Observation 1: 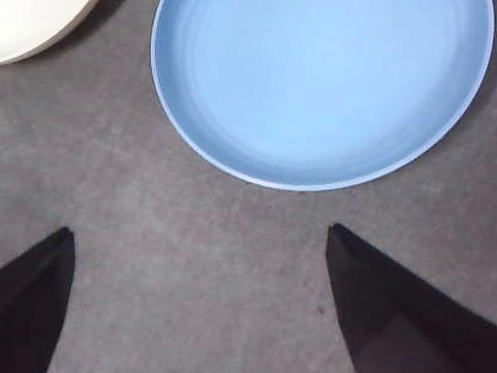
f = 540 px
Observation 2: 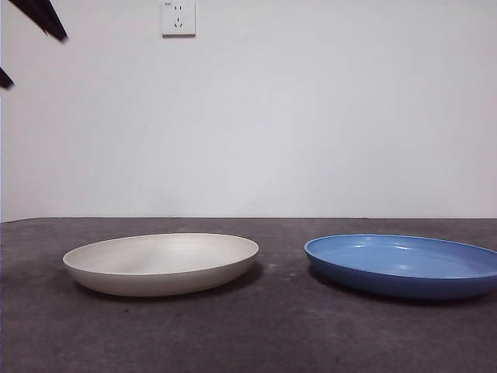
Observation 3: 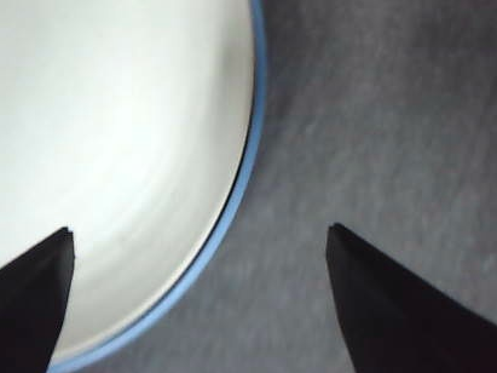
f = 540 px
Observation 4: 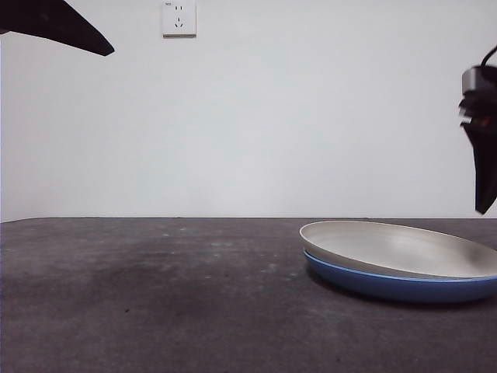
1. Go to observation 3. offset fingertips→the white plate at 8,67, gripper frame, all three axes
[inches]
left by 2.8 in, then up by 0.6 in, then forward by 3.5 in
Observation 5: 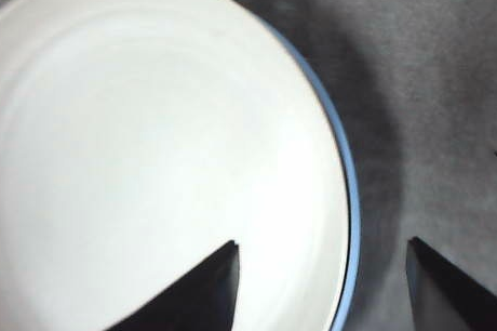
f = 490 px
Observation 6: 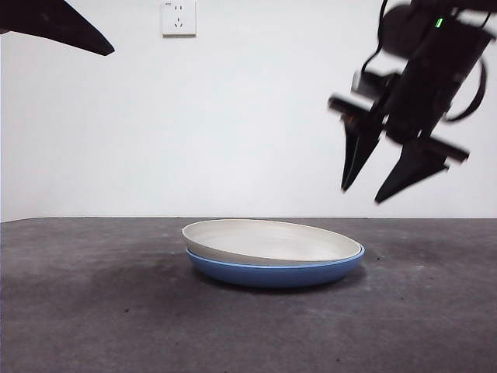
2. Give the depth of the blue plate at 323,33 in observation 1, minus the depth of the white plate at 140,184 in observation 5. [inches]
4.4 in
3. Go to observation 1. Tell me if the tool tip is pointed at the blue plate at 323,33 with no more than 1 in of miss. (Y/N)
N
